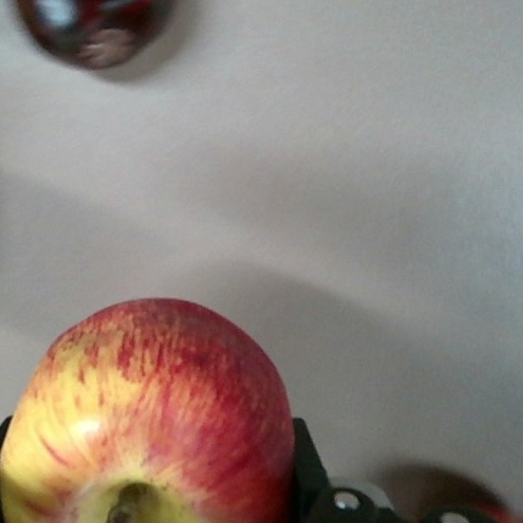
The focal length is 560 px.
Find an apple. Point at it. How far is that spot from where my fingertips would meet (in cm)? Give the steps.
Where the fingertips would meet: pixel (153, 459), depth ≈ 16.4 cm
Apple: pixel (147, 459), depth ≈ 10.9 cm
Forward = object depth - fingertip depth = 10.9 - 16.4 = -5.5 cm
Right of the fingertips ≈ 0.2 cm
Down from the fingertips ≈ -2.1 cm
Distance = sqrt(forward^2 + right^2 + down^2) = sqrt((-5.5)^2 + 0.2^2 + (-2.1)^2) = 5.9 cm
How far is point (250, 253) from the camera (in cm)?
24.8
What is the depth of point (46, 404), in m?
0.116
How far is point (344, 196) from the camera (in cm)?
23.9
